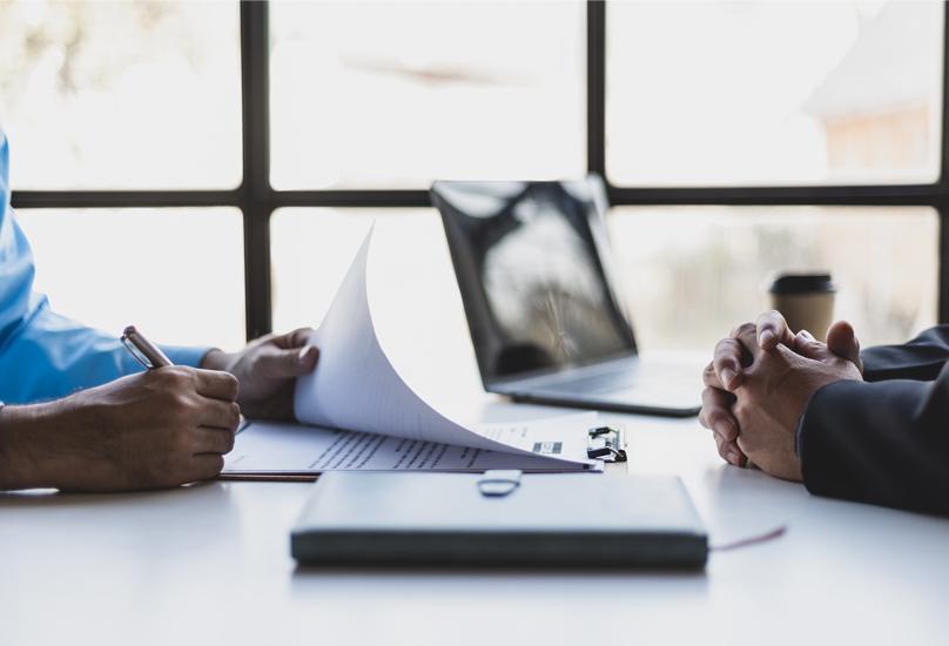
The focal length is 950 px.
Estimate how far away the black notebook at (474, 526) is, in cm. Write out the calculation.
Edge pixels: (295, 521), (705, 523)
True span ≈ 27.7 cm
Span in pixels = √((705 − 295)² + (523 − 521)²) = 410 px
Distance = focal length × true span ÷ span in pixels = 950 × 27.7 ÷ 410 = 64.2 cm
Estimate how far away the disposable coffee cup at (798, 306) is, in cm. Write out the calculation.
Edge pixels: (821, 271), (821, 341)
True span ≈ 10.8 cm
Span in pixels = 341 − 271 = 70 px
Distance = focal length × true span ÷ span in pixels = 950 × 10.8 ÷ 70 = 146.6 cm
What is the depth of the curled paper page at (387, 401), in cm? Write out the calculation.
Edge pixels: (367, 231), (600, 470)
True span ≈ 35.2 cm
Span in pixels = √((600 − 367)² + (470 − 231)²) = 334 px
Distance = focal length × true span ÷ span in pixels = 950 × 35.2 ÷ 334 = 100.1 cm
